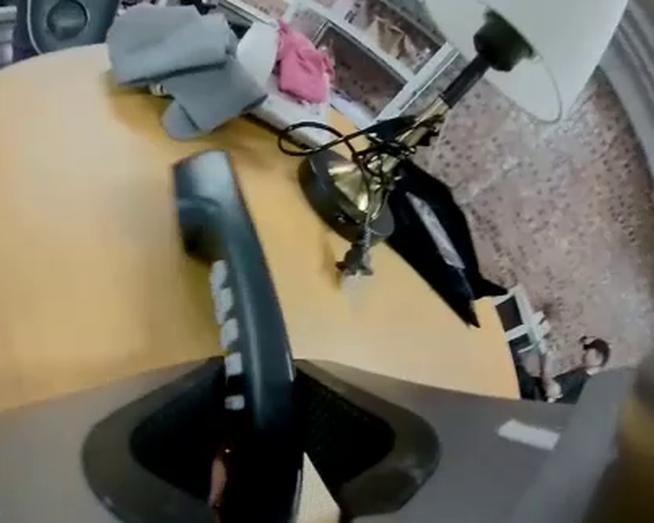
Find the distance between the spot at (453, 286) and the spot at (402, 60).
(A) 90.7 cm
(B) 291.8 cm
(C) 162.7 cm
C
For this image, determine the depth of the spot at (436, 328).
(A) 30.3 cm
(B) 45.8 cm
A
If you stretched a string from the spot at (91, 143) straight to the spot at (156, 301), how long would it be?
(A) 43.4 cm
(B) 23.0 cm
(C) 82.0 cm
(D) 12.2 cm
D
